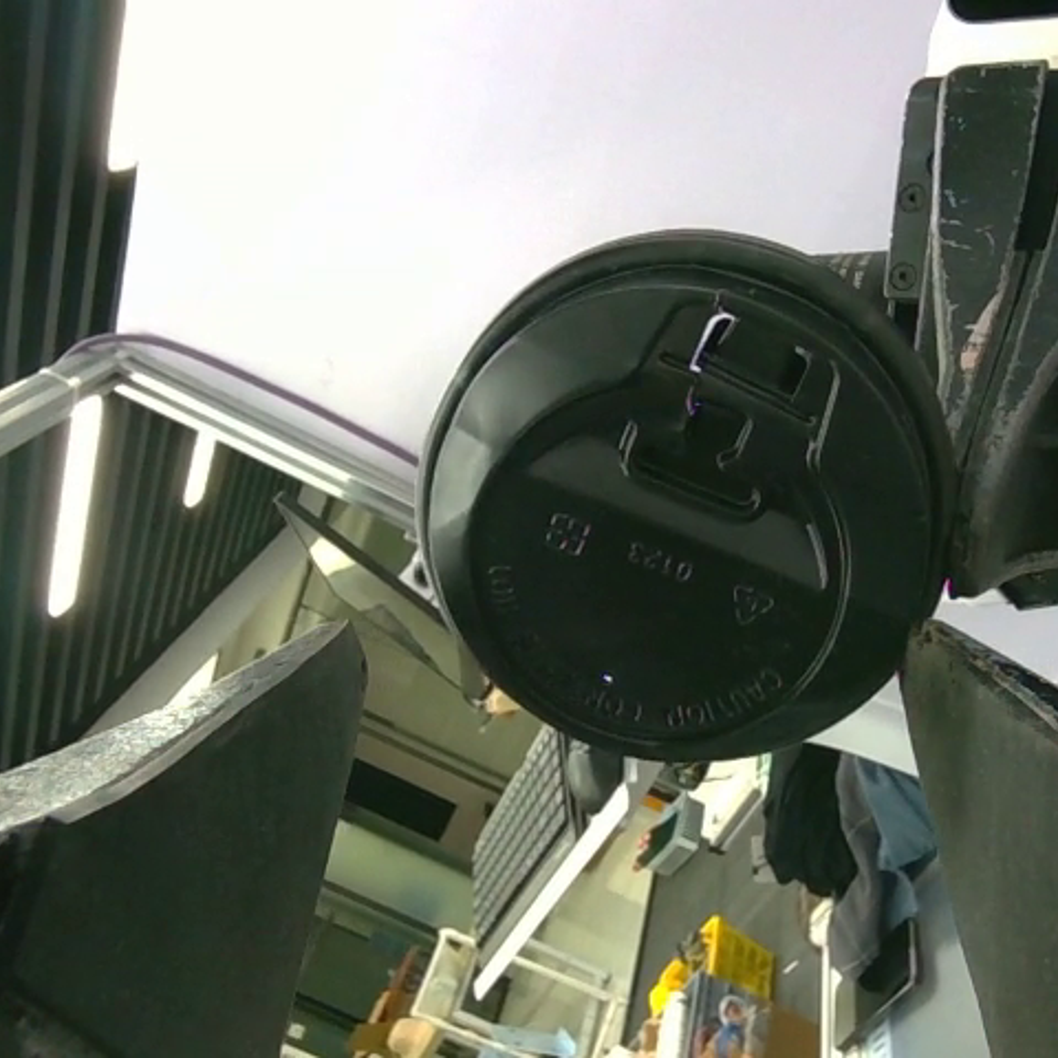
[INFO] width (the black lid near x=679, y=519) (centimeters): 7.9
